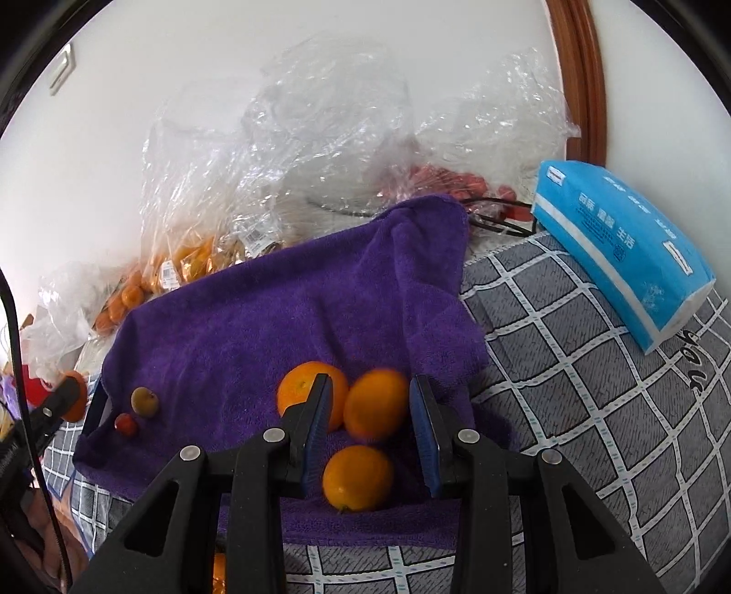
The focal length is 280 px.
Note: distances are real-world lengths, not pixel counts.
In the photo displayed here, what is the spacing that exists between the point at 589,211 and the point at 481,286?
0.324 ft

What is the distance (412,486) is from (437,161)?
0.987 feet

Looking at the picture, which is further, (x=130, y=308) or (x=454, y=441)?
(x=130, y=308)

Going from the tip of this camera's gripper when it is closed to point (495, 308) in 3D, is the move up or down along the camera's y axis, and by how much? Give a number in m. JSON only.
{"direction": "up", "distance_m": 0.038}

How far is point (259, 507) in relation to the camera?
0.159 feet

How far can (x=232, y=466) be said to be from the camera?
6.5 centimetres

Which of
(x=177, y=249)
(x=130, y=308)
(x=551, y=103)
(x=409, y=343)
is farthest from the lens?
(x=130, y=308)

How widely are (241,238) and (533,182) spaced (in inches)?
13.38

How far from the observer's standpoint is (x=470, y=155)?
0.27 m

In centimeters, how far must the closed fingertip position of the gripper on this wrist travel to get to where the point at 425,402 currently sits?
3.9

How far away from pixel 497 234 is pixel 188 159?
350 millimetres

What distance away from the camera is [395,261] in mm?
186

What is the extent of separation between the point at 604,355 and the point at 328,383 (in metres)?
0.15

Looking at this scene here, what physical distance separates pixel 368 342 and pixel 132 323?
0.29m

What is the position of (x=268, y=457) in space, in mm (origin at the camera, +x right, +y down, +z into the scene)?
(-28, 40, 66)

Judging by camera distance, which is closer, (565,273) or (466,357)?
(466,357)

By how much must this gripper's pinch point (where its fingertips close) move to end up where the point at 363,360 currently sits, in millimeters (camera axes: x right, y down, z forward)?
(-5, -6, 40)

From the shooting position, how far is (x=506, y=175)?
261mm

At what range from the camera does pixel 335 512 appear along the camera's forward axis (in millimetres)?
94

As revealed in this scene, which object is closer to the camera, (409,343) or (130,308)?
(409,343)

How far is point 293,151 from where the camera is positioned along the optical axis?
8.31 inches

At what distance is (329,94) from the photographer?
165mm

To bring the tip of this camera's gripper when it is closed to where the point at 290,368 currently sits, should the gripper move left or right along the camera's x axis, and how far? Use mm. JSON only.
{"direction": "left", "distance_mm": 54}

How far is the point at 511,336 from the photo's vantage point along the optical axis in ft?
0.52

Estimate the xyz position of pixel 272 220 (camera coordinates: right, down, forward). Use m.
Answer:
(-0.096, -0.090, 0.254)

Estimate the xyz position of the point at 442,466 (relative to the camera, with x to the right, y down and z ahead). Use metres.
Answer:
(0.020, 0.043, 0.067)

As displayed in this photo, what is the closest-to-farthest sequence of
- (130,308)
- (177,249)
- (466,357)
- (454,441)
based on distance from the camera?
(454,441) → (466,357) → (177,249) → (130,308)
